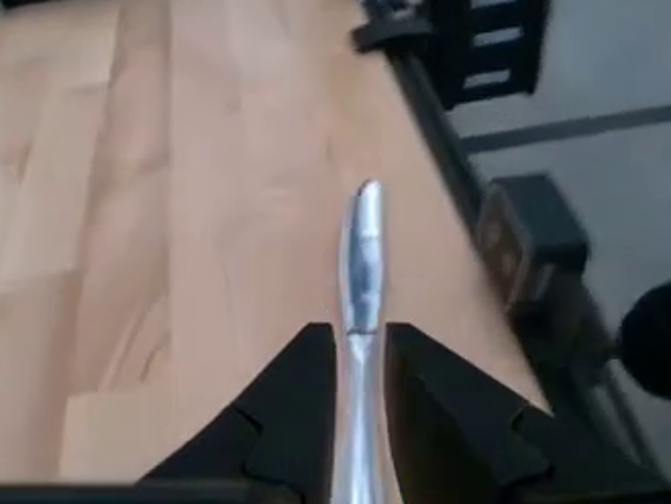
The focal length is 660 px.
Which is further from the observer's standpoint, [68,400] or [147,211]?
[147,211]

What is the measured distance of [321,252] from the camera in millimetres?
336

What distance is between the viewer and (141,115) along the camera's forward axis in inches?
17.22

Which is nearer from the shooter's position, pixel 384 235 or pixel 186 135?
pixel 384 235

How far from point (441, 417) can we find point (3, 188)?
15.37 inches

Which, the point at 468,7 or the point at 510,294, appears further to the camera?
the point at 468,7

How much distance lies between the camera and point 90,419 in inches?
10.89

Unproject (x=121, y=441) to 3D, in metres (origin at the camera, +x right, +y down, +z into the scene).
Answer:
(-0.088, 0.078, 0.268)

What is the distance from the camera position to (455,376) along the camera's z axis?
84 millimetres

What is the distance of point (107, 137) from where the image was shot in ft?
1.39

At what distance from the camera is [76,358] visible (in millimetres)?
300

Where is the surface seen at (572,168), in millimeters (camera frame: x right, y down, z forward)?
(560, -200, 1597)

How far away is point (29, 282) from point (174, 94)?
0.582ft

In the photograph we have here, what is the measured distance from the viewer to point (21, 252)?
0.35m

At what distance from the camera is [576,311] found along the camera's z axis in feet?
0.82

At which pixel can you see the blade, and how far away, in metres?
[362,247], 0.330 metres

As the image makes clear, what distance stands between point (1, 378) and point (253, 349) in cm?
11.8

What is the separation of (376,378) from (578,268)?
92mm
